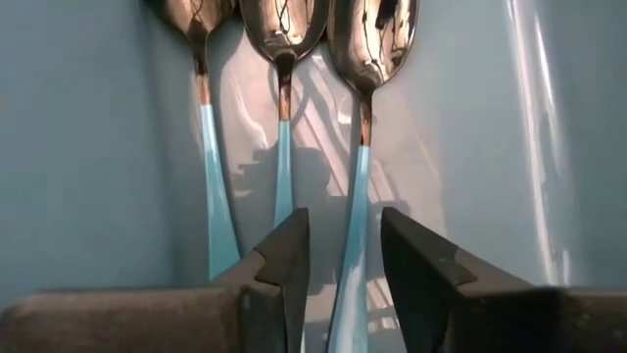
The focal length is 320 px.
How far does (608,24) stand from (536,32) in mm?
26

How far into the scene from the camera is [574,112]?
0.137 m

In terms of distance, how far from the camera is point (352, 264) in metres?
0.122

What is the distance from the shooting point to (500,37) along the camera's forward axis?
136 mm

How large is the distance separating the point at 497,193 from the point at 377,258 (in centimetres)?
5.8

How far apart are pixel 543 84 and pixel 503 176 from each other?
0.045 meters

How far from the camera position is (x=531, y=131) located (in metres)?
0.136

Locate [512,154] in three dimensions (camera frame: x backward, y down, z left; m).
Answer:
(-0.134, -0.010, -0.085)

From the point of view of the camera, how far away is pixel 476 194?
0.132 metres

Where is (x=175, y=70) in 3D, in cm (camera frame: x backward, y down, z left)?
(-12.0, -4.0, 5.2)

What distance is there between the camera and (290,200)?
0.120 metres

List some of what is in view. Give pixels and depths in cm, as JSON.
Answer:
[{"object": "teal-handled spoon", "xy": [364, 118], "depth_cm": 12.3}]

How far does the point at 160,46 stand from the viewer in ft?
0.386

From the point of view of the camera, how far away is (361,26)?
0.371 ft

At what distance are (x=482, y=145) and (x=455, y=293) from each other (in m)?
0.092
